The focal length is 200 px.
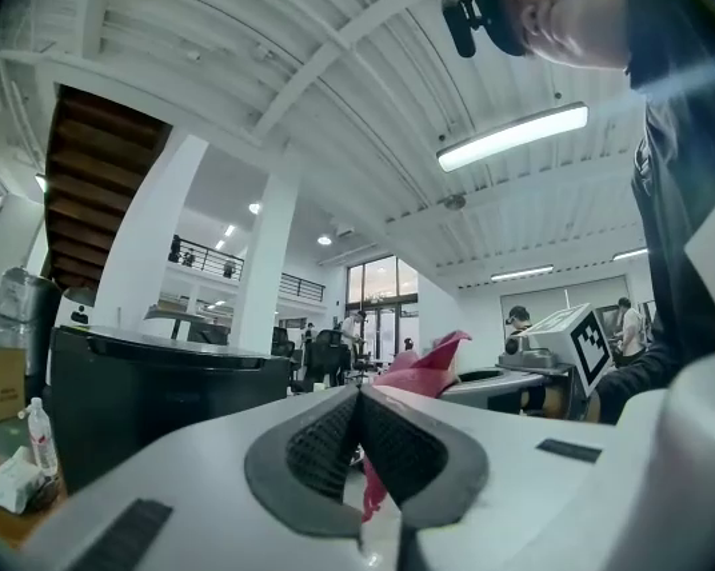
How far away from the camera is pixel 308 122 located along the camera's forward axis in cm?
138.2

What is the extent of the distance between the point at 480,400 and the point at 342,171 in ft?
7.27

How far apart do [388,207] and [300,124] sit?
140.7cm

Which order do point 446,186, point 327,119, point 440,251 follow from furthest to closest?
point 440,251, point 446,186, point 327,119

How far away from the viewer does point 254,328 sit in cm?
115.8

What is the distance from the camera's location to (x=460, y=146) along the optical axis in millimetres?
1178

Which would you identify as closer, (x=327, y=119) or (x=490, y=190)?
(x=327, y=119)

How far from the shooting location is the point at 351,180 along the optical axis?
80.80 inches

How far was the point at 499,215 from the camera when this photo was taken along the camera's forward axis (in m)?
2.31

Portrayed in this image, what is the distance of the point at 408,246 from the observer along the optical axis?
10.226ft

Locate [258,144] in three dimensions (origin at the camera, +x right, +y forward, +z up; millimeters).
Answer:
(-799, 1338, 1142)

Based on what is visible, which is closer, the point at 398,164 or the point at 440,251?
the point at 398,164

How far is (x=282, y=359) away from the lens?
0.40 metres

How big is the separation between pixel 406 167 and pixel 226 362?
2125 millimetres

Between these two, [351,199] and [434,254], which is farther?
[434,254]

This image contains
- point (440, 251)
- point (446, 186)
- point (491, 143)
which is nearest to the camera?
point (491, 143)

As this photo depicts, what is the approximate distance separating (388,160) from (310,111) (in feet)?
2.77

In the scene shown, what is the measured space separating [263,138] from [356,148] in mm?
819

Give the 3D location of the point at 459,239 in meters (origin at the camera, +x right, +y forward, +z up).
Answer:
(1.641, 3.009, 0.743)

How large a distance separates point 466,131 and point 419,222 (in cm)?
121.4

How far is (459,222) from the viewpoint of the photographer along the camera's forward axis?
2.58 m

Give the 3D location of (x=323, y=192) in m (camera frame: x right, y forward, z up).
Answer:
(-0.335, 1.882, 0.922)

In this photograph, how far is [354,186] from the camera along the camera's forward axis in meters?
2.13
